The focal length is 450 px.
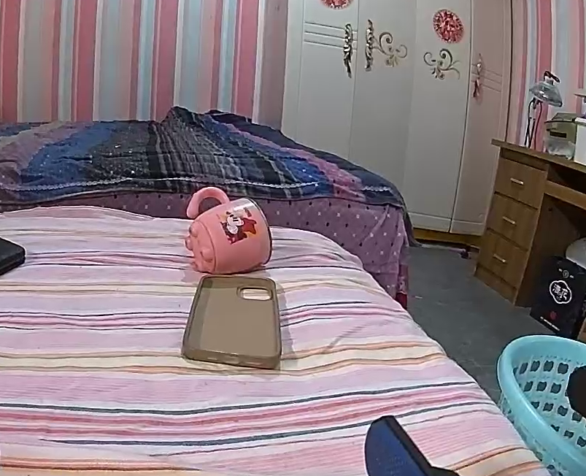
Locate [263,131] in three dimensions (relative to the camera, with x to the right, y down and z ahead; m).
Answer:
(-0.137, -0.546, 2.288)

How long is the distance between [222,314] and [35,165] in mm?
861

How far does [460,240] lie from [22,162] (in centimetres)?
262.6

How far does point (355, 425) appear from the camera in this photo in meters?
0.271

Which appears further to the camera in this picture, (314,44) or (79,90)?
(79,90)

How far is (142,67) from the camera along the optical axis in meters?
2.678

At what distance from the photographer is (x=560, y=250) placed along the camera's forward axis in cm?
199.9

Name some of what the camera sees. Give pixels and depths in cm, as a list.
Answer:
- brown phone case (234, 323): 37.5 cm
- bed (70, 169): 97.9 cm
- white wardrobe (384, 74): 247.9 cm
- striped cloth (106, 417): 23.7 cm
- wooden desk (537, 198): 193.6 cm

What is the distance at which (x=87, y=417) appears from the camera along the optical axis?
0.765 ft

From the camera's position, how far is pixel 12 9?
2.295 meters

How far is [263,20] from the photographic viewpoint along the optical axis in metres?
2.801

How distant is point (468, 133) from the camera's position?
8.907 feet

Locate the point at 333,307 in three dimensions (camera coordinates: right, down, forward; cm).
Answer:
(3.8, 6.4, 42.1)

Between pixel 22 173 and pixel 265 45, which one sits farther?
pixel 265 45

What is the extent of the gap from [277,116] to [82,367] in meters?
2.382

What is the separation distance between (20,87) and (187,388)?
9.735ft

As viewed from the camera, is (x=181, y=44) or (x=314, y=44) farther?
(x=181, y=44)

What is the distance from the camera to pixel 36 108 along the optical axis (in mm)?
2541
